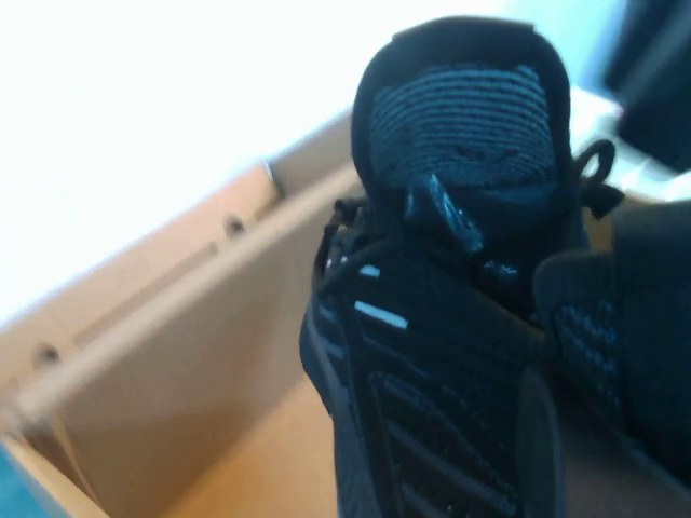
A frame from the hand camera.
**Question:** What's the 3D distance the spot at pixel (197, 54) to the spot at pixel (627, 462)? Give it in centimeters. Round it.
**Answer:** About 50 centimeters, straight-line.

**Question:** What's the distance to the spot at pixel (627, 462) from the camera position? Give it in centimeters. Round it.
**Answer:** That's 7 centimeters.

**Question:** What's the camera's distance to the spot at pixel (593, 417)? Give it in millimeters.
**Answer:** It's roughly 87 millimeters from the lens.

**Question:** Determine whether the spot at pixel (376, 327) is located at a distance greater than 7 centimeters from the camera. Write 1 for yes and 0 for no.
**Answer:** 1

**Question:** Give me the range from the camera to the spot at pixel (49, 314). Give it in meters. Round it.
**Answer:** About 0.47 meters.

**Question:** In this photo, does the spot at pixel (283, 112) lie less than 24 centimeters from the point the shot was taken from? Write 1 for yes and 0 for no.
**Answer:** 0

